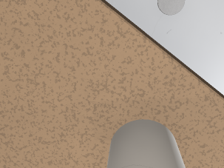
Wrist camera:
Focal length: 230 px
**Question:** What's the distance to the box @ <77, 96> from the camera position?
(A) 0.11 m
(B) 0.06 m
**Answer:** (A)

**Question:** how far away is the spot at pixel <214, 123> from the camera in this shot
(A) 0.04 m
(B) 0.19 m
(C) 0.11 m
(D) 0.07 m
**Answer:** (C)

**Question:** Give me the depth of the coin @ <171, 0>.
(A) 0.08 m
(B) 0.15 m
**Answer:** (B)

